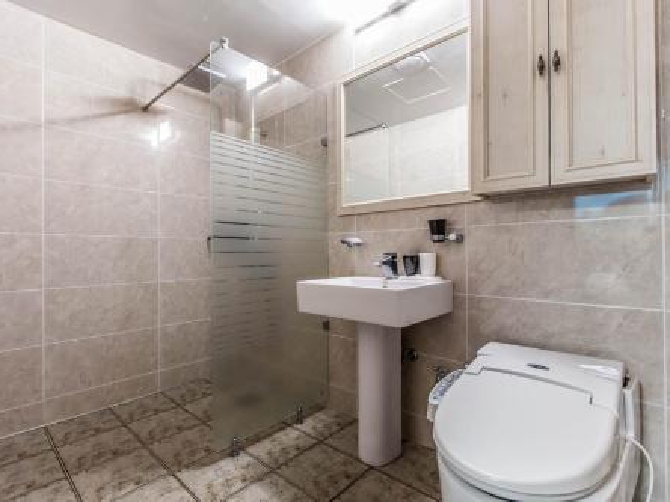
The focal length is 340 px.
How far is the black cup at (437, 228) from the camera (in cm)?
157.9
